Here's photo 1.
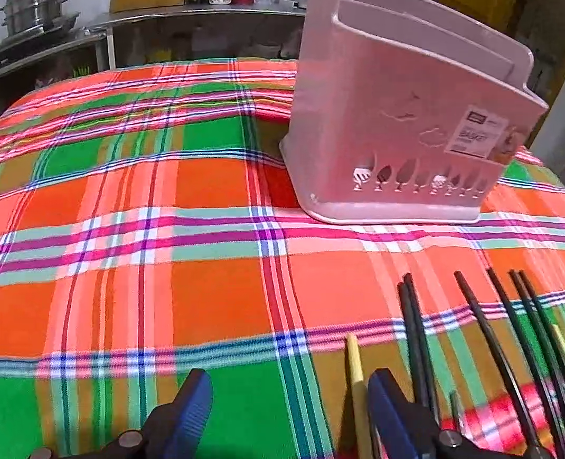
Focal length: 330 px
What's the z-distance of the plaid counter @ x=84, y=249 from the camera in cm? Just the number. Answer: 15.0
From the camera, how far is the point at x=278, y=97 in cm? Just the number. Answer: 28.7
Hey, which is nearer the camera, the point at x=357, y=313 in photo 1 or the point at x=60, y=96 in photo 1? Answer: point at x=357, y=313 in photo 1
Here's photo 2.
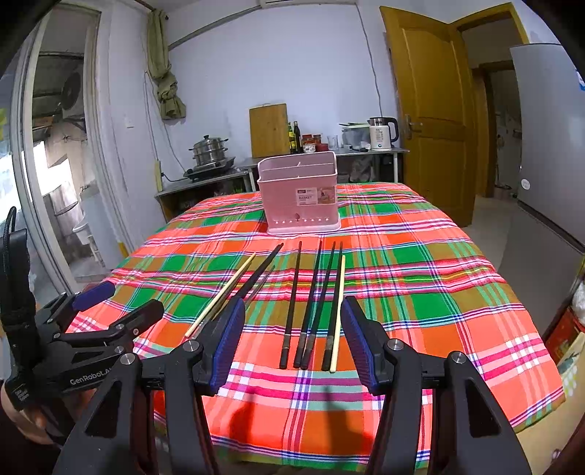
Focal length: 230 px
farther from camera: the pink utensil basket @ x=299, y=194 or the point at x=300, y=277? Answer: pink utensil basket @ x=299, y=194
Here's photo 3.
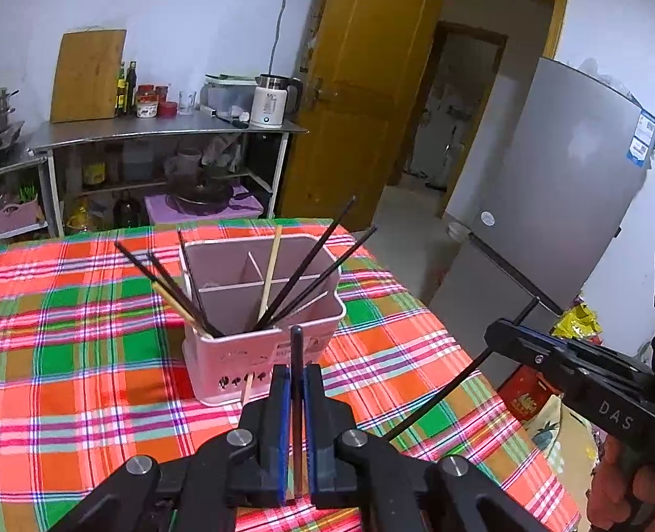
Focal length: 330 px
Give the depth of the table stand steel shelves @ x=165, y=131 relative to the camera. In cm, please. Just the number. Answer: 102.7
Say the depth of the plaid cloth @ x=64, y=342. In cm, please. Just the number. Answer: 28.2
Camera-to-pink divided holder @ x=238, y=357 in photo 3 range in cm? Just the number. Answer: 27.6
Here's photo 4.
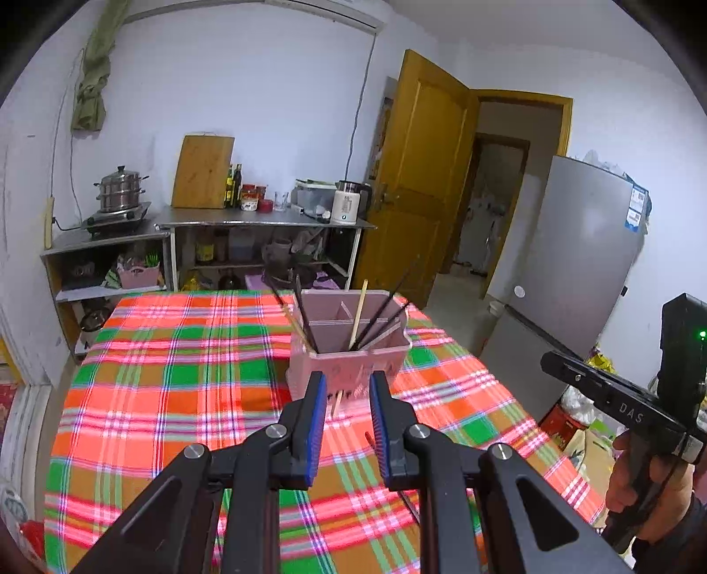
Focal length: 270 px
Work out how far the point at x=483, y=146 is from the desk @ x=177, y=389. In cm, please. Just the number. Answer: 394.3
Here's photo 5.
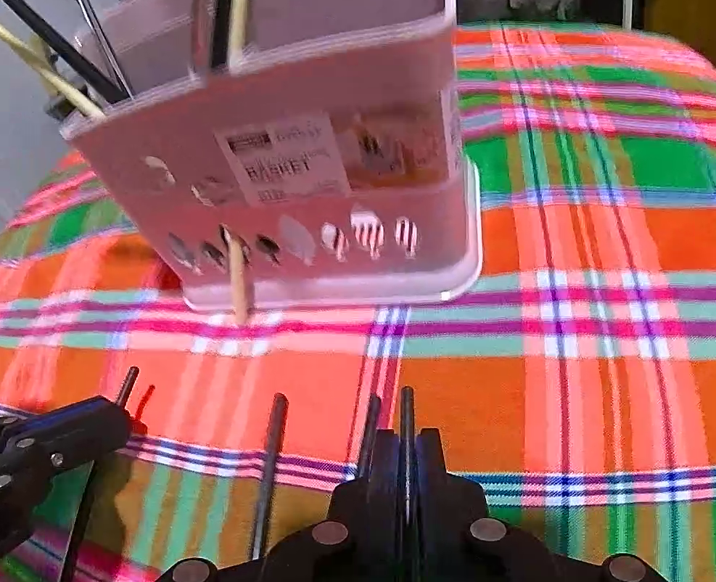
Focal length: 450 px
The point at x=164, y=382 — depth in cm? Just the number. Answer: 18.6
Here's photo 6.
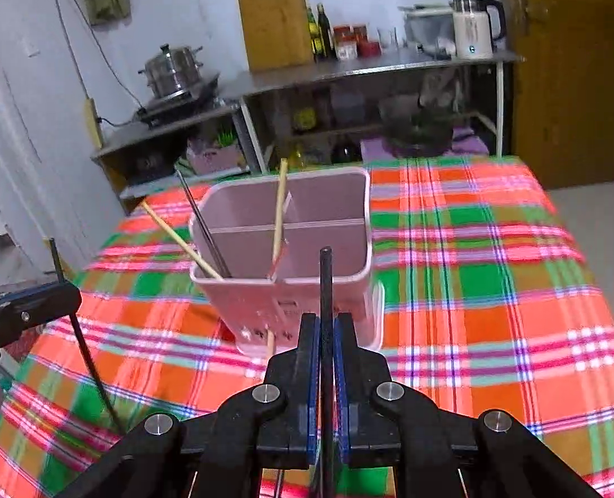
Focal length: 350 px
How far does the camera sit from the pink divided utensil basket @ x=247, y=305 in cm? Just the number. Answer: 28.2
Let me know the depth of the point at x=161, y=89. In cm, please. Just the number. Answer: 128.5
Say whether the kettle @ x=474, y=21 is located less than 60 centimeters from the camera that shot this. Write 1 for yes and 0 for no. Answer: 0
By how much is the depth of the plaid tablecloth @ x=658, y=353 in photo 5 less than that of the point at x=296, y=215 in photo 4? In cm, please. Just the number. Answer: 134.4
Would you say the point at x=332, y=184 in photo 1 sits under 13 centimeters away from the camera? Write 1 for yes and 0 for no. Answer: 0
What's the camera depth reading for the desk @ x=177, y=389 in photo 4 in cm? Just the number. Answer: 31.7
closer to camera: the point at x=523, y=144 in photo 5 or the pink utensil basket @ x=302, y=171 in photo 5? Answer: pink utensil basket @ x=302, y=171 in photo 5
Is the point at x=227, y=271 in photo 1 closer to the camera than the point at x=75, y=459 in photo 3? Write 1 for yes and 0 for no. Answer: 1
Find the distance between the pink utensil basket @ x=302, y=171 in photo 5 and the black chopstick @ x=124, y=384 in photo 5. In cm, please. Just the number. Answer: 12.9
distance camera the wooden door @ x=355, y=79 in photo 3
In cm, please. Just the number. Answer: 152.7
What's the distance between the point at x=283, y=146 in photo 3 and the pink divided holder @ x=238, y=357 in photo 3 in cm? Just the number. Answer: 132.3
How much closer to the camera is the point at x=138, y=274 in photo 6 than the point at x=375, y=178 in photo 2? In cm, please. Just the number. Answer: 126.6
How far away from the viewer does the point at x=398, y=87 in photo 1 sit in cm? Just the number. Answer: 13.5
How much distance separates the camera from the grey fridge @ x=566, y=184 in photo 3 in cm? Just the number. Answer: 83.5
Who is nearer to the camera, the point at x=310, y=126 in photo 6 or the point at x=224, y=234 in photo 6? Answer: point at x=224, y=234 in photo 6
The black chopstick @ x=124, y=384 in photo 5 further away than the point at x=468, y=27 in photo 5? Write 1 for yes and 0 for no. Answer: 0
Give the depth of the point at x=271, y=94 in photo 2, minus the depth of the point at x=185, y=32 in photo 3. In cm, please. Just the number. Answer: 39.9
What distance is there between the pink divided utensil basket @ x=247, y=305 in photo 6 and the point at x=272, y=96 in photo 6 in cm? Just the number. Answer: 139.5
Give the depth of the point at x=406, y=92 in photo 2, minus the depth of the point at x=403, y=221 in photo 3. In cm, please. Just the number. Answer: -158.0
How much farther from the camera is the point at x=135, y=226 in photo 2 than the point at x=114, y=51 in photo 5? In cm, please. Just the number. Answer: 111.6
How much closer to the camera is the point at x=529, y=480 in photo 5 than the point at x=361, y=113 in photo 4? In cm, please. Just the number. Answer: 142.1
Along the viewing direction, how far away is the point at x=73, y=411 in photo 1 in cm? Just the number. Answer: 9.5
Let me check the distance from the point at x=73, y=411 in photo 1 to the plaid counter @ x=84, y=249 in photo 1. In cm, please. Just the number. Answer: 8.5
